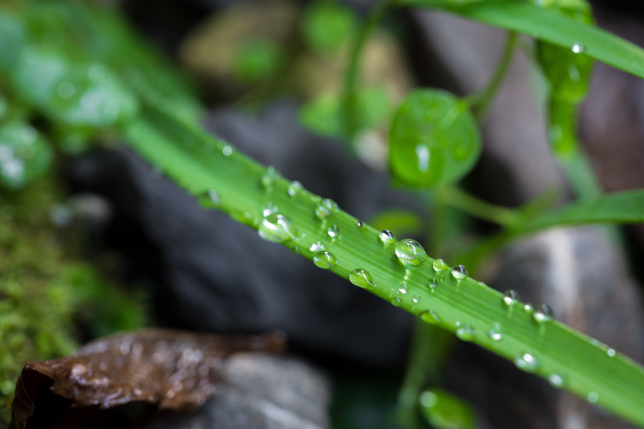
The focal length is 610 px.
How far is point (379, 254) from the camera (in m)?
0.07
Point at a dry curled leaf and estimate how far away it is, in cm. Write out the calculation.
Pixel: (127, 375)
Edges: (14, 402), (284, 340)
Size in pixels = √((284 − 14)² + (402 − 340)²) = 277 px
Actual size ≈ 3.6 cm
Depth = focal length × actual size / size in pixels = 610 × 3.6 / 277 = 7.9 cm
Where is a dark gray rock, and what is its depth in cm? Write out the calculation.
Pixel: (236, 255)
Edges: (77, 162), (409, 317)
Size in pixels = √((409 − 77)² + (317 − 162)²) = 366 px
Actual size ≈ 6.6 cm
Depth = focal length × actual size / size in pixels = 610 × 6.6 / 366 = 11.0 cm
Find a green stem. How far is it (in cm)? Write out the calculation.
Pixel: (494, 80)
Edges: (477, 118), (516, 33)
Size in pixels = √((516 − 477)² + (118 − 33)²) = 94 px
Actual size ≈ 1.3 cm
Depth = focal length × actual size / size in pixels = 610 × 1.3 / 94 = 8.4 cm
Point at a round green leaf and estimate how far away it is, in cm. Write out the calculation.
Pixel: (433, 139)
Edges: (421, 186), (444, 90)
Size in pixels = √((444 − 421)² + (186 − 90)²) = 99 px
Actual size ≈ 1.2 cm
Depth = focal length × actual size / size in pixels = 610 × 1.2 / 99 = 7.4 cm
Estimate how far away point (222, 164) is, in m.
0.08
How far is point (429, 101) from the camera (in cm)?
7.8
